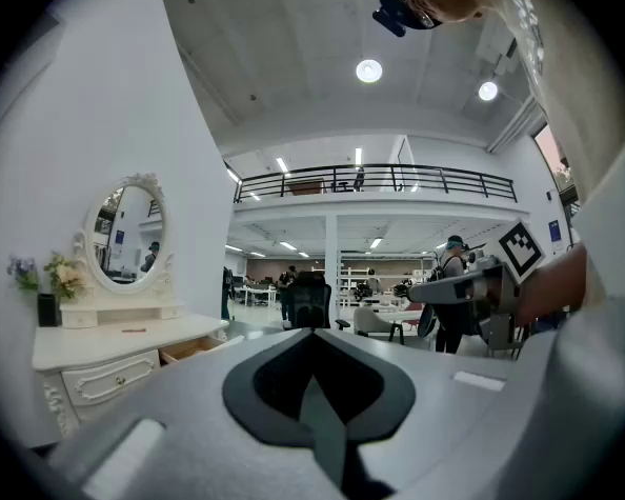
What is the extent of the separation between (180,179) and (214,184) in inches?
15.66

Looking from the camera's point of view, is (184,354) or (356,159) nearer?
(184,354)

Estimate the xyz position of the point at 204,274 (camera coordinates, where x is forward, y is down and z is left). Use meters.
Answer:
(1.240, 0.212, 0.953)

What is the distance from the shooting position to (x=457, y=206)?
274.5 cm

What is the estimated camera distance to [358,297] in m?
2.945

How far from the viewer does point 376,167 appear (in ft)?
11.639

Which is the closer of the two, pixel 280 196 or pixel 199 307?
pixel 199 307

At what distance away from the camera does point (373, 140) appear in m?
4.414

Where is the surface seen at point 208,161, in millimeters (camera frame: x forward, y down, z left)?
(1222, -829, 967)

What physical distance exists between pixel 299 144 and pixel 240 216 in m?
3.245

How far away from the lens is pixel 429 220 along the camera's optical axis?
3.298 m

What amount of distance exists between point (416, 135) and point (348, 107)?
1965 mm

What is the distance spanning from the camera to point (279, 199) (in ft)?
11.489

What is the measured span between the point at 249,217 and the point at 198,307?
2.925 metres

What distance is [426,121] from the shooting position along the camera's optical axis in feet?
9.557

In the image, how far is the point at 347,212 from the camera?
3170 mm

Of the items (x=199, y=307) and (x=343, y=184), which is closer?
(x=199, y=307)

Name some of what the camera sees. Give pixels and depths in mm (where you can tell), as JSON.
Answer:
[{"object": "open drawer", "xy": [188, 351], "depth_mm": 661}, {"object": "table", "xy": [113, 348]}]
